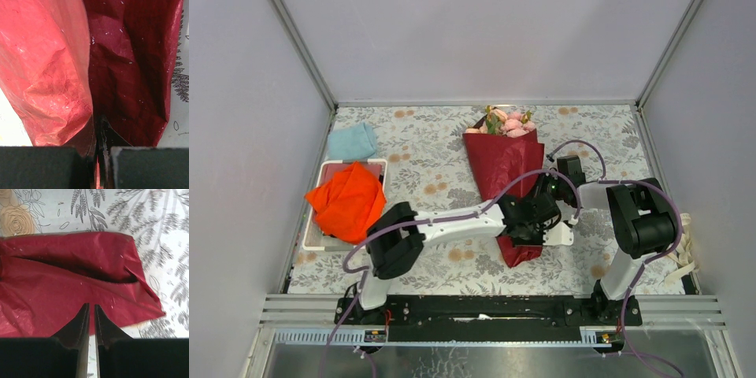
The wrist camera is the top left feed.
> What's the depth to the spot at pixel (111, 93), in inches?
Approximately 5.0 in.
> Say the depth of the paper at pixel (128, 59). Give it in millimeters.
110 mm, roughly.
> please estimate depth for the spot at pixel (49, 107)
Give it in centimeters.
15.1 cm from the camera.
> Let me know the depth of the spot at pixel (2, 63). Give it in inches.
Close to 6.0 in.
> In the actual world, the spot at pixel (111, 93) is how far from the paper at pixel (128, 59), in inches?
Looks like 1.1 in.
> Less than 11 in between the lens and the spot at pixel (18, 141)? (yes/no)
No
